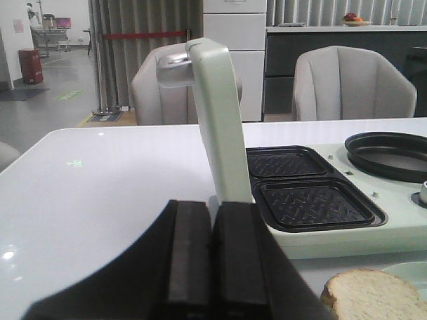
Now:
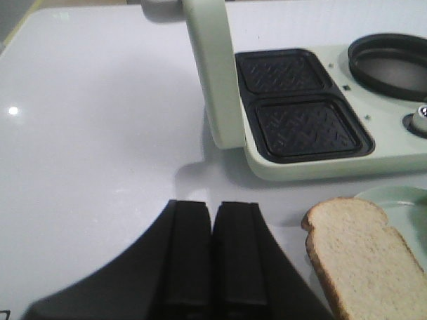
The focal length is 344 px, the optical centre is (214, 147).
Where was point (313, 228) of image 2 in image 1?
[335, 299]
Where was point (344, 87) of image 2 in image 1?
[346, 172]
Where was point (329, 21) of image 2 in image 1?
[323, 137]
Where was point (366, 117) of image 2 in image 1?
[374, 194]
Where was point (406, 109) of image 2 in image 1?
[412, 189]
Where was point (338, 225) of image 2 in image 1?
[364, 298]
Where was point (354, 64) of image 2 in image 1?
[353, 154]
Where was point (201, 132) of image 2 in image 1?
hidden
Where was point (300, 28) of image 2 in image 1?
[298, 142]
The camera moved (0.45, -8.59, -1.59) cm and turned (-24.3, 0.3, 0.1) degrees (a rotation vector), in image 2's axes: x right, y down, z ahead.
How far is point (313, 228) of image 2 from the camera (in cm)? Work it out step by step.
Match in image 1: (335, 299)
Lens distortion: small
With the camera's turn undone = (335, 299) rotated by (24.3, -0.3, -0.1) degrees = (323, 144)
Shift in y = 144 - 228 = -84 px
Pixels from centre = 144 - 147 = -3 px
Depth = (focal length * move down - pixels from centre * move ahead) / shift = (344 * (-8.59) - (-3) * (-1.59)) / (-84) = (-2954.96 - 4.77) / (-84) = -2959.73 / (-84) = 35.2 cm
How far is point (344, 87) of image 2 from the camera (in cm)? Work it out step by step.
Match in image 1: (346, 172)
Lens distortion: small
With the camera's turn undone = (346, 172) rotated by (24.3, -0.3, -0.1) degrees = (352, 21)
Shift in y = 21 - 87 = -66 px
Pixels from centre = 21 - 147 = -126 px
Depth = (focal length * move down - pixels from centre * move ahead) / shift = (344 * (-8.59) - (-126) * (-1.59)) / (-66) = (-2954.96 - 200.34) / (-66) = -3155.3 / (-66) = 47.8 cm
